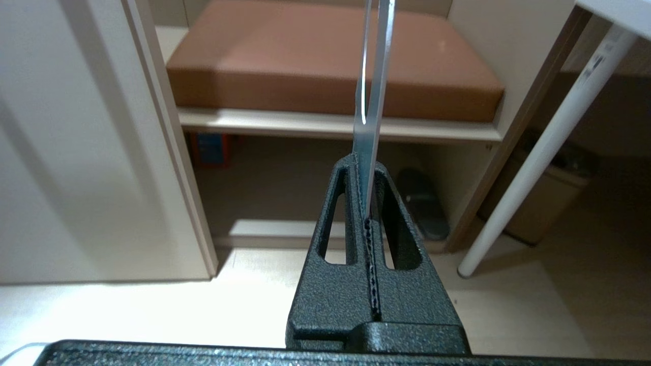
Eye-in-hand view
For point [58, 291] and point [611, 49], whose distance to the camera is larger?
Point [58, 291].

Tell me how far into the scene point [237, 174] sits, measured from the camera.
1047 millimeters.

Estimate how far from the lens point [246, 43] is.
695 millimeters.

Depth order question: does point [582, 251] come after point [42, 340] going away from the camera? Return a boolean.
True

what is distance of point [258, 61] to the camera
652 millimeters.

